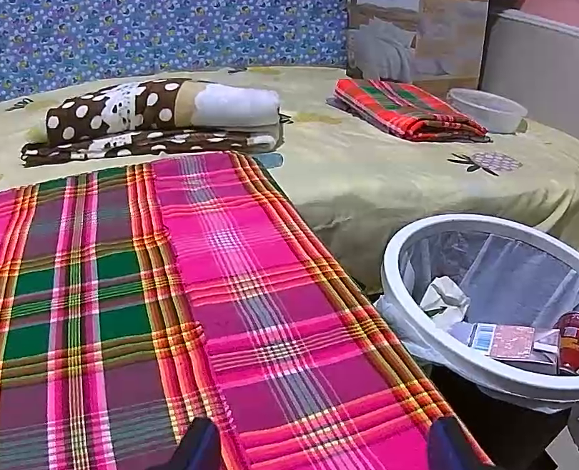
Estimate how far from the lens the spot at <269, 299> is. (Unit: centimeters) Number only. 31.6
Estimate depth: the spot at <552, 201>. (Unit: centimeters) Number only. 78.5
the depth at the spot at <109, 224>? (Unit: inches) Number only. 16.0
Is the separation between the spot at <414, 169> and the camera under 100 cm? Yes.
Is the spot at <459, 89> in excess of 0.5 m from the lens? Yes.
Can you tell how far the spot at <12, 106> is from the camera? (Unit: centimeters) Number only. 114.1
